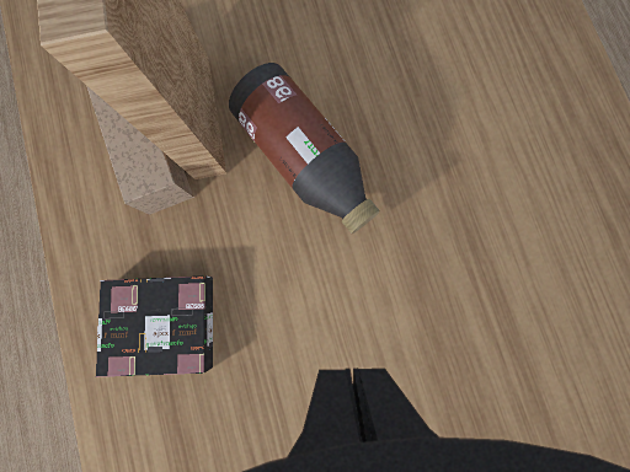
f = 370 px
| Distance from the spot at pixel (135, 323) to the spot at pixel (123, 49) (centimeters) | 21.6 |
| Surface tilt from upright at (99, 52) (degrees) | 0 |
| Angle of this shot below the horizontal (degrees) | 81 |
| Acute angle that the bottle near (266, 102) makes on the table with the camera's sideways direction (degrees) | 52 |
